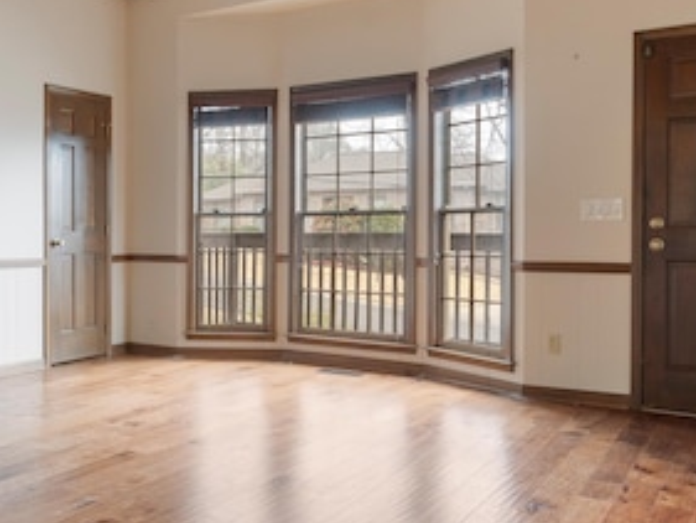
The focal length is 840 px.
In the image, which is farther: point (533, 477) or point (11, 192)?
point (11, 192)

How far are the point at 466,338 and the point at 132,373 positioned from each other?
2.31 meters

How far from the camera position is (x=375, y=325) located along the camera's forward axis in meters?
6.27

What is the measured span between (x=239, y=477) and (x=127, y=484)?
1.53 feet

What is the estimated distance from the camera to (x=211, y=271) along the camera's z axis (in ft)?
21.9

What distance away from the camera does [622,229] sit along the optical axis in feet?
16.6

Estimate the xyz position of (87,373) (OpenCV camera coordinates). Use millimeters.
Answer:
(-1856, 797, 5751)

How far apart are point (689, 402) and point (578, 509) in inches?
77.0

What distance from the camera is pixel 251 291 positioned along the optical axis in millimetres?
6627

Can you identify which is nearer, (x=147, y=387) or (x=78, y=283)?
(x=147, y=387)

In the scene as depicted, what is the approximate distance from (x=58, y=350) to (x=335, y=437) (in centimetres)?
276

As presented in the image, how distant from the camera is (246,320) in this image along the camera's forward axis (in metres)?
6.64

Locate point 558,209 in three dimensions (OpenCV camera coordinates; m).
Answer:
(1.19, -0.31, 5.20)

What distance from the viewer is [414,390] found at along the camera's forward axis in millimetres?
5473

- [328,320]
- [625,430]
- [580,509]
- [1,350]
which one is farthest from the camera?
[328,320]

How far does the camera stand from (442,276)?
234 inches

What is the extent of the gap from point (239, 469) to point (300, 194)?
10.6ft

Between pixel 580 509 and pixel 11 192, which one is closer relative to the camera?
pixel 580 509

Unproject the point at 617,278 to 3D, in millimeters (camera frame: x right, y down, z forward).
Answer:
(1467, 91, 5062)

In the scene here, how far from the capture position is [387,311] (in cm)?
623

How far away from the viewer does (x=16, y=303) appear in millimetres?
5586

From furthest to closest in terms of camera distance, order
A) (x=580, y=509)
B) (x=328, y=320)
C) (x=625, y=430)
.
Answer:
(x=328, y=320) → (x=625, y=430) → (x=580, y=509)

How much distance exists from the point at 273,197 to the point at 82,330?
71.6 inches
